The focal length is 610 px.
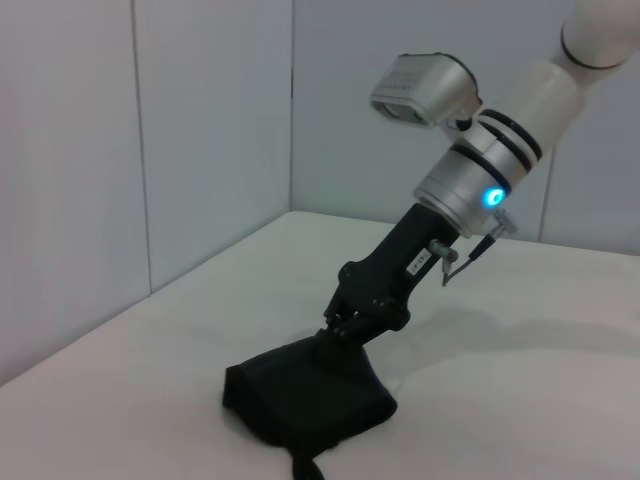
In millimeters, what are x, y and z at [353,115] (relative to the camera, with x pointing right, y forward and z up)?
(60, 923, 193)

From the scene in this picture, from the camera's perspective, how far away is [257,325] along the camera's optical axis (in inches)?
24.16

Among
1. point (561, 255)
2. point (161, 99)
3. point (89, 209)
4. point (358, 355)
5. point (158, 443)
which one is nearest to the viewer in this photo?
point (158, 443)

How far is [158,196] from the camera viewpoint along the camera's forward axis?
65.4 centimetres

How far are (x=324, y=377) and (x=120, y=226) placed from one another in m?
0.266

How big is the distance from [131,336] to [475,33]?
23.46 inches

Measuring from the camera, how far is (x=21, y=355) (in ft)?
1.698

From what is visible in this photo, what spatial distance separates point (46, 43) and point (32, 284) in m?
0.196

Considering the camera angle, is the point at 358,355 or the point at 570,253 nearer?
the point at 358,355

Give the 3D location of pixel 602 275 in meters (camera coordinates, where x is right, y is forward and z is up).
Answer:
(0.366, 0.779, -0.041)

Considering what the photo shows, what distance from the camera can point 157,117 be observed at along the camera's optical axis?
0.631 m

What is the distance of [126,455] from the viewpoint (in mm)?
425

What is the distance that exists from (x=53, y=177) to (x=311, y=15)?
20.37 inches

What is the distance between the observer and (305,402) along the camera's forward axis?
0.450 m

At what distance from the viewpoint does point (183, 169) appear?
691 mm

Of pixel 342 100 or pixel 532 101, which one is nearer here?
pixel 532 101

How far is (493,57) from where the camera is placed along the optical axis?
0.835 metres

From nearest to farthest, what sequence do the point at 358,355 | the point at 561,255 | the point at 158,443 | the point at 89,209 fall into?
the point at 158,443 < the point at 358,355 < the point at 89,209 < the point at 561,255

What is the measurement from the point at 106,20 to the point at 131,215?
185 mm

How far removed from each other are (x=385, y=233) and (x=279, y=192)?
0.595 ft

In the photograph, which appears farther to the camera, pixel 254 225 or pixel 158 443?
pixel 254 225

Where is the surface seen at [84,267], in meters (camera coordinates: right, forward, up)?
(-0.212, 0.568, -0.023)

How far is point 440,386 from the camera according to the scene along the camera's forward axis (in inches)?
20.46
